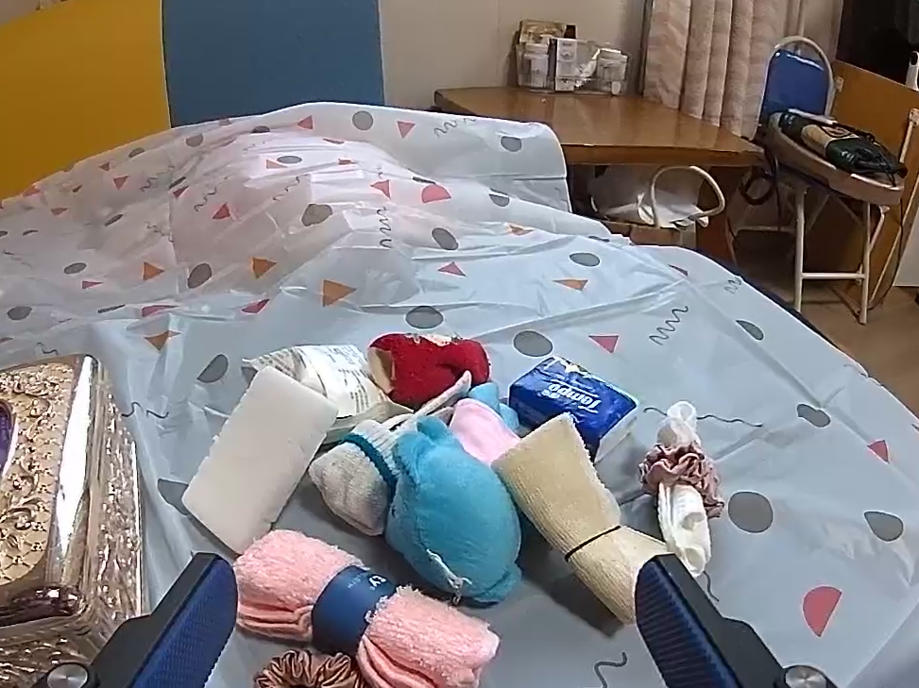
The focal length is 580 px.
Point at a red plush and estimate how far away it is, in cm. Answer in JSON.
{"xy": [430, 365], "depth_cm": 37.9}
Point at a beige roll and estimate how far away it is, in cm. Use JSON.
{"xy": [571, 507], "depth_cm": 27.5}
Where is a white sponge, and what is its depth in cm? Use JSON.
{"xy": [260, 460], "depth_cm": 31.4}
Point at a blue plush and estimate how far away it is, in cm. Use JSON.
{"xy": [453, 521], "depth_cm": 25.7}
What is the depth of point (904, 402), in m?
1.200
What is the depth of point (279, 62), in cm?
85.4
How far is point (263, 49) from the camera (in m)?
0.837
